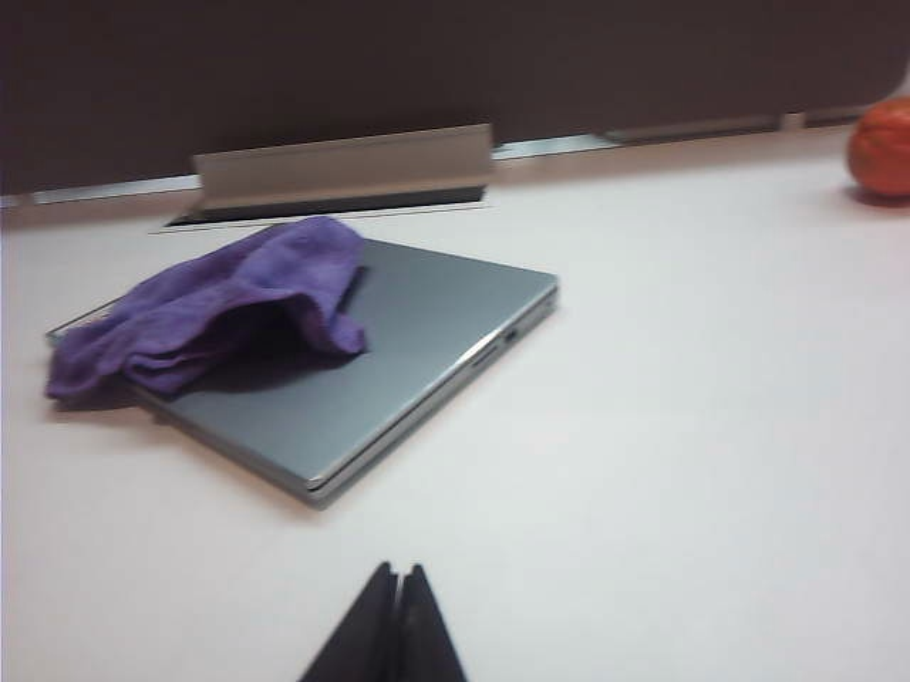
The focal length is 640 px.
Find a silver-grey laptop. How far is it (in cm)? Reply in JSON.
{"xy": [304, 419], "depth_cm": 34.7}
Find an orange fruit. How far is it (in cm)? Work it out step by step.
Pixel: (879, 142)
Edge pixels: (878, 103), (878, 193)
Size in pixels = 193 − 103 = 90 px
Real size ≈ 7.0 cm
Depth = focal length × real size / size in pixels = 640 × 7.0 / 90 = 49.8 cm
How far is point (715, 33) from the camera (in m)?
0.646
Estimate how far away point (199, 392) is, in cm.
38.8
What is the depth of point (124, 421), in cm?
40.8
